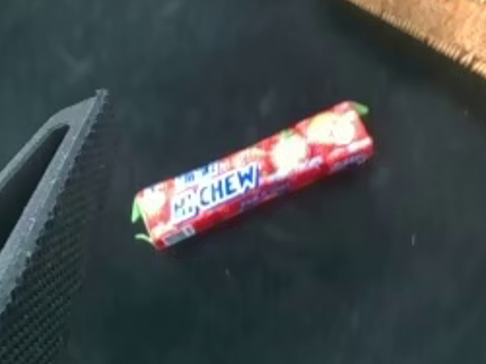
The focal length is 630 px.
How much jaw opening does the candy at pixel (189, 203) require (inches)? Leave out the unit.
1

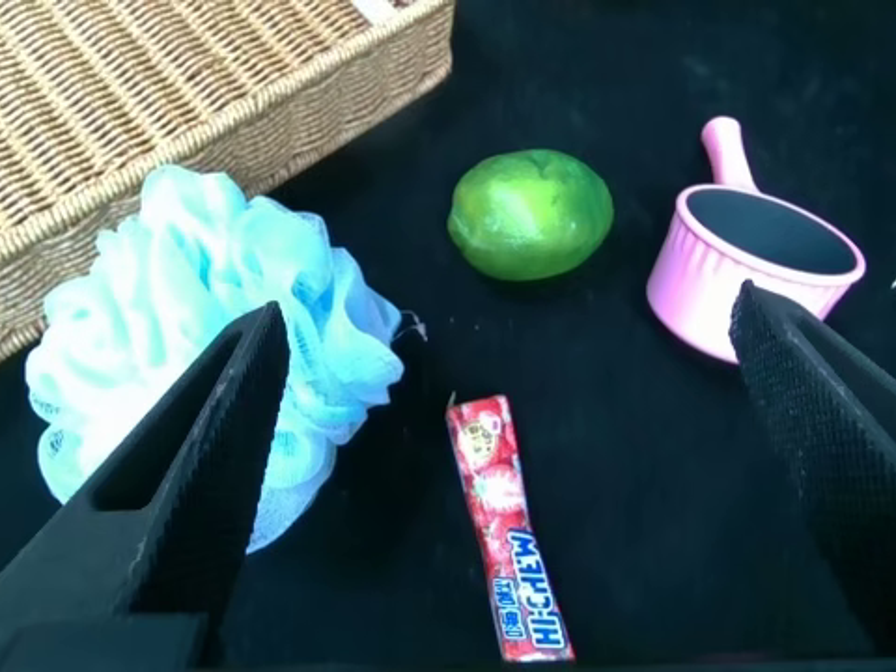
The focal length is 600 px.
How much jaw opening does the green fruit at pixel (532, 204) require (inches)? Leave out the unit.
3

